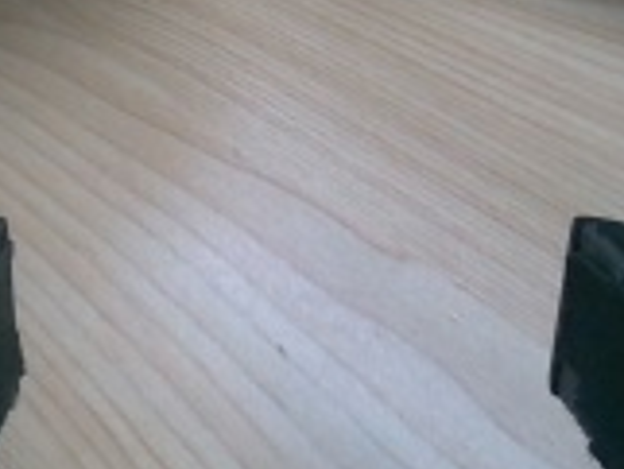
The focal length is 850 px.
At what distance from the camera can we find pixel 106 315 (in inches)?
7.66

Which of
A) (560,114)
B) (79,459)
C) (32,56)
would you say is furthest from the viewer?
(32,56)

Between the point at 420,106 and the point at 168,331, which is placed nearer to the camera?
the point at 168,331

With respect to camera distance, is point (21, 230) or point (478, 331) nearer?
point (478, 331)

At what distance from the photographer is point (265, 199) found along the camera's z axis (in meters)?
0.205

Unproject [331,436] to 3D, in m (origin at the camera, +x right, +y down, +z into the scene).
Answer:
(0.004, 0.041, 0.174)

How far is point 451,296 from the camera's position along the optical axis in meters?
0.186

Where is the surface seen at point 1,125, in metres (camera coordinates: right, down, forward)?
(-0.087, -0.031, 0.229)

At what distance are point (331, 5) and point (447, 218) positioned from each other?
7.6 centimetres

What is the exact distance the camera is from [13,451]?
0.181 meters

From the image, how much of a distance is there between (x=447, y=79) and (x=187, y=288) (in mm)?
84

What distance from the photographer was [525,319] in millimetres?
181

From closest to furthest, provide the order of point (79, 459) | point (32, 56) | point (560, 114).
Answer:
point (79, 459), point (560, 114), point (32, 56)

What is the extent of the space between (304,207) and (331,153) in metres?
0.017

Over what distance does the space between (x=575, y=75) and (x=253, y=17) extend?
87 mm

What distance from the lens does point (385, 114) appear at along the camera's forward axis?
0.699 ft

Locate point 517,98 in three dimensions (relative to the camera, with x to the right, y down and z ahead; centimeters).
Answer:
(4.9, -3.3, 21.0)

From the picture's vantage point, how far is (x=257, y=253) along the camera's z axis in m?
0.198

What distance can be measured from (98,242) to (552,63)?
4.72 inches

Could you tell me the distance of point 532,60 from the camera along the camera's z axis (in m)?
0.215

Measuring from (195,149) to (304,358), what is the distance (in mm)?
65

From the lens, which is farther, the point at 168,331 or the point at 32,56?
the point at 32,56

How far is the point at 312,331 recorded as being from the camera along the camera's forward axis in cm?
18.6
